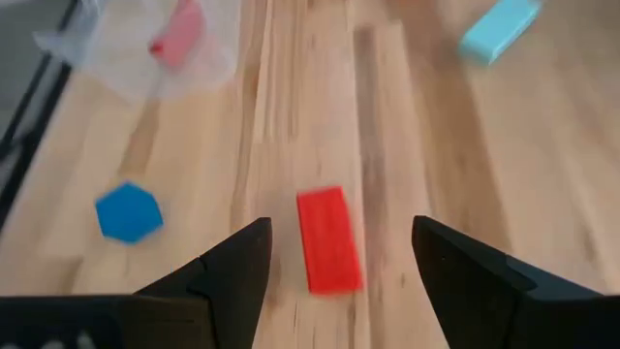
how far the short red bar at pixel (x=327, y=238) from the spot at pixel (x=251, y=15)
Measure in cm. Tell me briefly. Somewhere around 27 cm.
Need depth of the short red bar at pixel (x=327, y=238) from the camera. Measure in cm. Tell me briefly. About 18 cm.
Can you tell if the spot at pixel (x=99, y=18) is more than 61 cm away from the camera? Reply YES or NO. NO
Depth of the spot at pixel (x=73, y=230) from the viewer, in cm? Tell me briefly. Around 26 cm.
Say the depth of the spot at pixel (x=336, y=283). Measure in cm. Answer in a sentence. The spot at pixel (x=336, y=283) sits about 17 cm away.
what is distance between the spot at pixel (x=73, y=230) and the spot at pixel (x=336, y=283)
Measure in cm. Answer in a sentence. The distance is about 23 cm.
